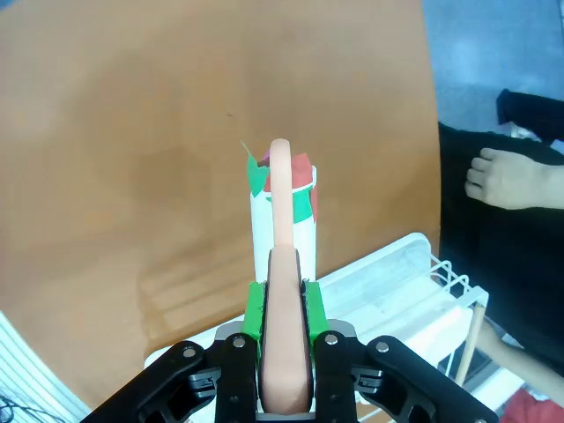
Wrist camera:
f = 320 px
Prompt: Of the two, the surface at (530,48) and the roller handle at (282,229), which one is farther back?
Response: surface at (530,48)

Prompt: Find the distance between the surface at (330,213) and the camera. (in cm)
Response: 36.5

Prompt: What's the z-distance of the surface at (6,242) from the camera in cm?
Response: 24.4

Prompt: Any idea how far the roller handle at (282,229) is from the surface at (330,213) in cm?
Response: 21.3

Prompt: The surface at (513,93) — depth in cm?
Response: 136.8

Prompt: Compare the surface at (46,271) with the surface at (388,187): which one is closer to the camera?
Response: surface at (46,271)

